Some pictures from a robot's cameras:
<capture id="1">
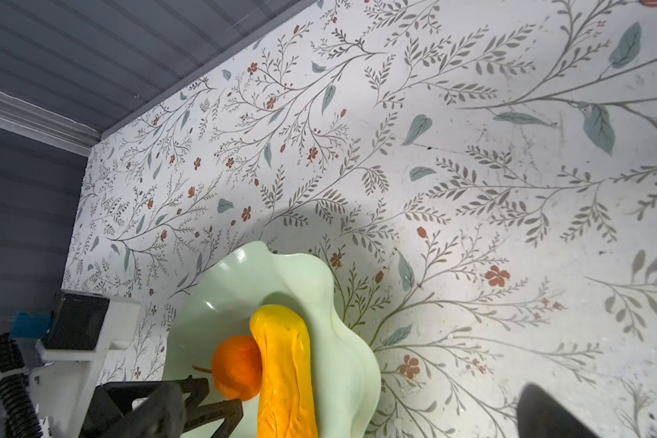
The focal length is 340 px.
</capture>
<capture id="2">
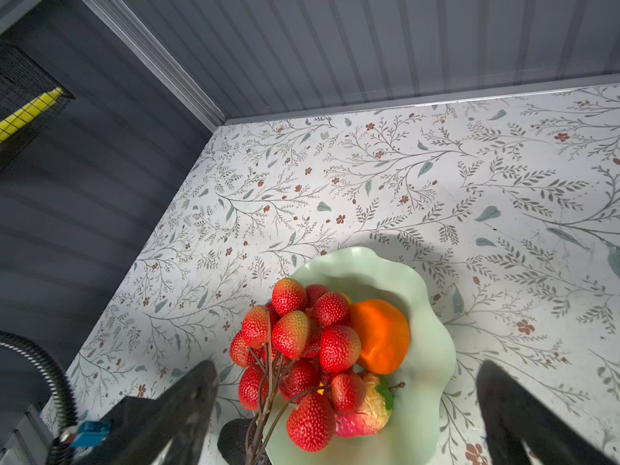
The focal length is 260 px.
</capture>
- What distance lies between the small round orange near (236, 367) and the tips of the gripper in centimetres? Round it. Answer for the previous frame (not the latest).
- roughly 22 cm
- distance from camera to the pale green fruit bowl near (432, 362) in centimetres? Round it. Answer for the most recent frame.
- roughly 25 cm
